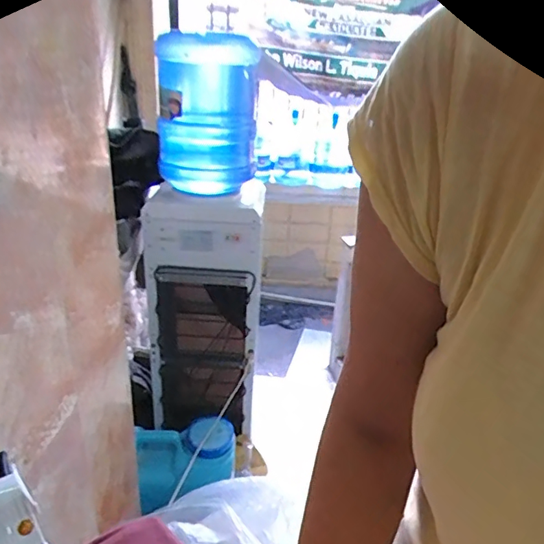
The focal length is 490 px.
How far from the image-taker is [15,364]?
1.960 feet

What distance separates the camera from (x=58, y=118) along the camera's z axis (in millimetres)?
652

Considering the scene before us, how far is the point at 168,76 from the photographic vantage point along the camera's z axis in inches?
45.26

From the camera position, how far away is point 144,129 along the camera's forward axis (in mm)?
1544

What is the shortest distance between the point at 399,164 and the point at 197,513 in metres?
0.969

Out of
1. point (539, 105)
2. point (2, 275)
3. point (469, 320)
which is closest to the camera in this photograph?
point (539, 105)

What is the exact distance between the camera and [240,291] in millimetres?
1355

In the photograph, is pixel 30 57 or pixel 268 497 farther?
pixel 268 497

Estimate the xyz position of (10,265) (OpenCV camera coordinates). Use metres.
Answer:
(-0.304, -0.008, 0.572)

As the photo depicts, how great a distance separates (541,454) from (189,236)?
44.32 inches

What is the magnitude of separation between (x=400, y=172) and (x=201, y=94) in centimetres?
85.3

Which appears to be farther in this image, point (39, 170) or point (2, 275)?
point (39, 170)

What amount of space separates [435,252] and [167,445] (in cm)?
117.9

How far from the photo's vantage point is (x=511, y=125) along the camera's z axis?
0.212 m

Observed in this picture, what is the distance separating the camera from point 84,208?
76.3 cm

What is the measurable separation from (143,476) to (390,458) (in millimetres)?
1025

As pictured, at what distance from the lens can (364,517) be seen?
36.1 centimetres

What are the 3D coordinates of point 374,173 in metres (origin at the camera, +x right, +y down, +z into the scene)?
(0.056, -0.054, 0.272)

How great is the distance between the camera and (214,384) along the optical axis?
1675 millimetres

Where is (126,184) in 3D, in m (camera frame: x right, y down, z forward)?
(-0.377, -0.226, 1.278)

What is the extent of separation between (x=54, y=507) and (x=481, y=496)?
2.382ft

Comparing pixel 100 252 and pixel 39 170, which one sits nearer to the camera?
pixel 39 170

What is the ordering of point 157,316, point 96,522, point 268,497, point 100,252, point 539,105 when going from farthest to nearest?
point 157,316 > point 268,497 > point 96,522 > point 100,252 > point 539,105
